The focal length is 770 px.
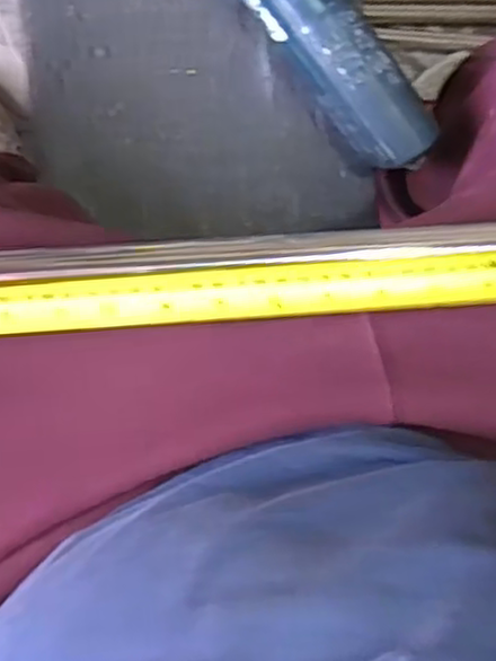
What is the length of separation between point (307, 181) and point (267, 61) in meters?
0.092

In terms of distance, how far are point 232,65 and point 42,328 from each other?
11.19 inches

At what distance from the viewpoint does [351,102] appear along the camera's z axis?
1.693 feet

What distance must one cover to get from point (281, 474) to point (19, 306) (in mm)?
142

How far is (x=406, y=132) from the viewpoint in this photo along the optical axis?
0.520m

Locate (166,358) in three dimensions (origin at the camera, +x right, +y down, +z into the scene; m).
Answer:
(-0.040, 0.013, 0.367)

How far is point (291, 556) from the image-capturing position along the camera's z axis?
29.4 centimetres

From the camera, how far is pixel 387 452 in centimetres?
35.9

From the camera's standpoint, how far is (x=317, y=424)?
1.246 ft

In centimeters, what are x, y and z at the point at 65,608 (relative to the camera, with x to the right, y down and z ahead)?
(-7.1, 10.6, 29.7)

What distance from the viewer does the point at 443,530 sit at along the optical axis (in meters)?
0.304

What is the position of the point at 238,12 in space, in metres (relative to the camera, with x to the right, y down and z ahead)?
(-0.007, -0.230, 0.546)

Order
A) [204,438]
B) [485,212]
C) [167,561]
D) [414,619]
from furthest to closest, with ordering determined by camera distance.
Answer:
1. [485,212]
2. [204,438]
3. [167,561]
4. [414,619]

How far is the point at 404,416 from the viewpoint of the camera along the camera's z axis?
38.2 cm

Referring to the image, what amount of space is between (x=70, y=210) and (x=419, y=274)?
23.9 cm

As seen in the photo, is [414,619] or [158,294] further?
[158,294]

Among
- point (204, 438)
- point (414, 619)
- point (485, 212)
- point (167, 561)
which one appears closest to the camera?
point (414, 619)

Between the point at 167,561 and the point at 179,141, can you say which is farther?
the point at 179,141

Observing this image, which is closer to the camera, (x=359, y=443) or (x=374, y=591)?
(x=374, y=591)

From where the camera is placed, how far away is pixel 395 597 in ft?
0.913

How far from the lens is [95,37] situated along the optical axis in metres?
0.526

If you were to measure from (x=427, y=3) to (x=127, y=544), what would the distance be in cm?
90.5

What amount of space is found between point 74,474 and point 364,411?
5.60 inches
